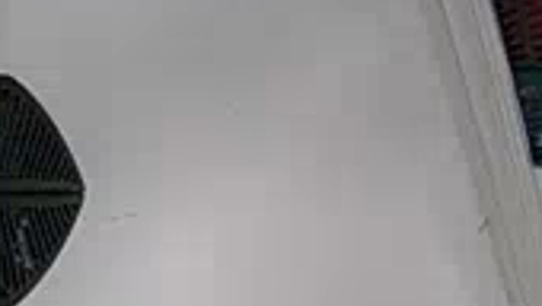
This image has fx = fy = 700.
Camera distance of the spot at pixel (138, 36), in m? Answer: 0.283
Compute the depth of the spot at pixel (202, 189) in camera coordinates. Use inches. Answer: 12.3
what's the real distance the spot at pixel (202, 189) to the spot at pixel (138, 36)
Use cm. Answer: 7.3
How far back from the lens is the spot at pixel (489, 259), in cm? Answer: 55.6
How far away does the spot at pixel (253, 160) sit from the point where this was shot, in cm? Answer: 33.6
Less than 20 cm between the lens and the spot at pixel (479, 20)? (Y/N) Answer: N.
